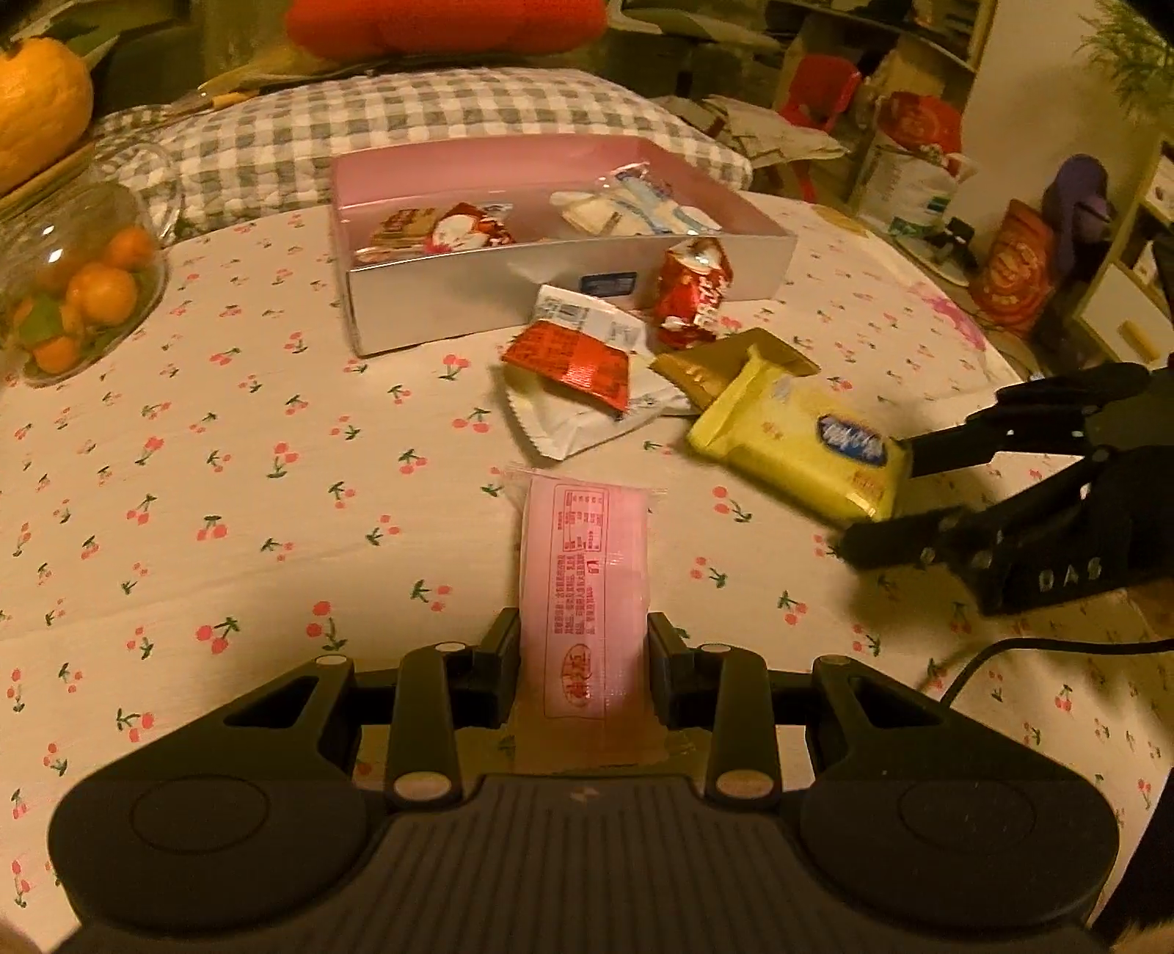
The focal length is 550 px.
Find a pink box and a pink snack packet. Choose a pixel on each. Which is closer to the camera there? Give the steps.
Pink box: pixel (405, 303), depth ~ 22.4 cm
Pink snack packet: pixel (580, 704), depth ~ 13.0 cm
Comparison: 13.0 < 22.4
Closer: pink snack packet
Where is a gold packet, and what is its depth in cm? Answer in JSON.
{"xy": [703, 372], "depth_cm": 22.7}
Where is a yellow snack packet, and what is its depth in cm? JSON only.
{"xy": [772, 425], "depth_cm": 20.3}
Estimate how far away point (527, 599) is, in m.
0.15
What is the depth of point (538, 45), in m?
0.44
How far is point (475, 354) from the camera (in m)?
0.25
